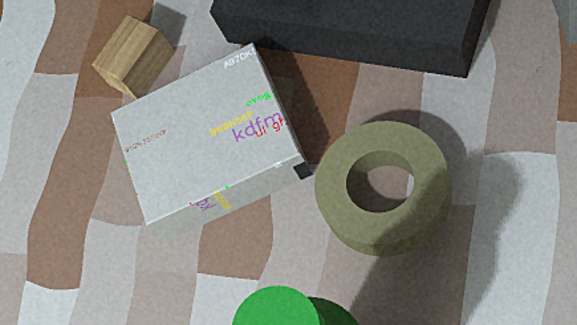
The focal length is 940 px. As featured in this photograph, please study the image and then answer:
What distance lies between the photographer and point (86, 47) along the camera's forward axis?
55.6 centimetres

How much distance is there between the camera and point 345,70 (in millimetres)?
504

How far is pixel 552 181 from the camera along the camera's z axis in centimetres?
45.3

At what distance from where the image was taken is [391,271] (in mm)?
455

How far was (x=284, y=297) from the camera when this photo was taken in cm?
31.3

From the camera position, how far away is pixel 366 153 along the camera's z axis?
1.514 feet

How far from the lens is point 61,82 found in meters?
0.55

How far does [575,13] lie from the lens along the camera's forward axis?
0.45 metres

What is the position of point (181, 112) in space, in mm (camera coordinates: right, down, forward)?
(-56, -26, 487)

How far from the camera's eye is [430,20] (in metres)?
0.47

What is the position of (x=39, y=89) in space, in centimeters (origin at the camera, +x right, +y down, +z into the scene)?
(-14.8, -4.4, 55.3)
